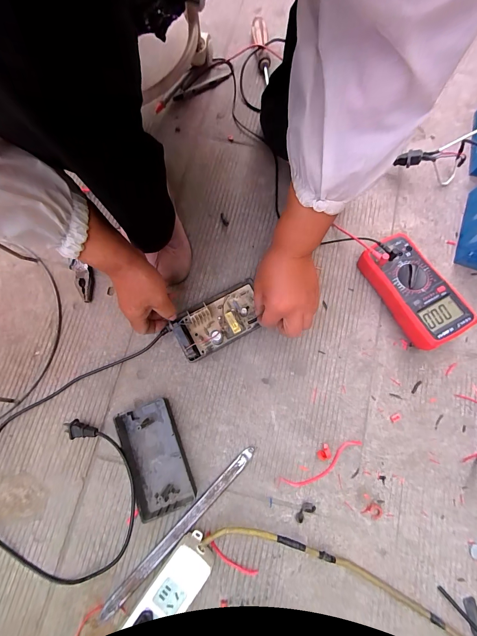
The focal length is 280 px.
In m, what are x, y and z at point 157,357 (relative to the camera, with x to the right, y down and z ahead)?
(-0.133, 0.065, 0.458)

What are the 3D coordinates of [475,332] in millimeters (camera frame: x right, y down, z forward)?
(394, 25, 463)

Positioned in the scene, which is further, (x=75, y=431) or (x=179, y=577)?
(x=75, y=431)

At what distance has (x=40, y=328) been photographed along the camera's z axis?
0.465 metres

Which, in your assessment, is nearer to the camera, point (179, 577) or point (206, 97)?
point (179, 577)

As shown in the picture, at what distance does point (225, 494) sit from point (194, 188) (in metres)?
0.520

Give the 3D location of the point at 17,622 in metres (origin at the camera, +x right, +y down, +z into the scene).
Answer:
(-0.301, 0.414, 0.381)

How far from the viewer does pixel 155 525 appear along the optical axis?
40.6 cm

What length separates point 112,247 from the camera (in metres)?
0.316

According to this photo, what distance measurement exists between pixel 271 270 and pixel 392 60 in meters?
0.215

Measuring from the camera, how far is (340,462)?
1.399 feet

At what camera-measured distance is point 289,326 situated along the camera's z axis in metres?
0.367

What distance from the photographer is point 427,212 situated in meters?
0.511

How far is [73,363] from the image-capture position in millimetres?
454

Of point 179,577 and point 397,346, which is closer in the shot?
point 179,577

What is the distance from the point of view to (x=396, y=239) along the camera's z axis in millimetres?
466

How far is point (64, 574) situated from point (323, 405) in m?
0.442

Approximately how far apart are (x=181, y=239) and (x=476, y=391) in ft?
1.769

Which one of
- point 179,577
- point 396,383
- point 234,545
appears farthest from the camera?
point 396,383

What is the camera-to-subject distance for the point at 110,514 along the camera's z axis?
0.409 metres

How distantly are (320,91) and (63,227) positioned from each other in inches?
10.47

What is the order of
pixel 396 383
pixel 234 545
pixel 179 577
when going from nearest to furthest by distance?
pixel 179 577 < pixel 234 545 < pixel 396 383

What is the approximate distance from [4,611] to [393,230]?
83.0cm
